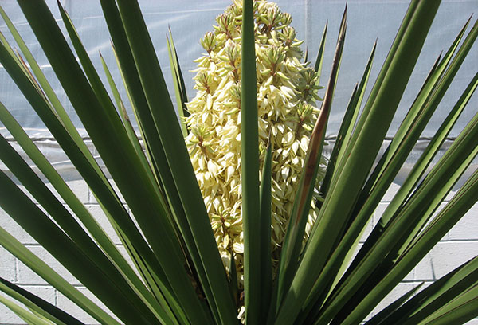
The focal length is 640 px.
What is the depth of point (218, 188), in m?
1.574
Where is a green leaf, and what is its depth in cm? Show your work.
Pixel: (308, 179)
Endpoints: (277, 303), (344, 12)
Apparent size = sqrt((344 - 277)^2 + (303 - 12)^2) = 299 px
Actual size ≈ 65.0 cm
Depth = focal length * actual size / apparent size = 640 * 65.0 / 299 = 139.1 cm
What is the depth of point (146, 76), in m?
1.175
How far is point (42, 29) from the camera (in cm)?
114.7
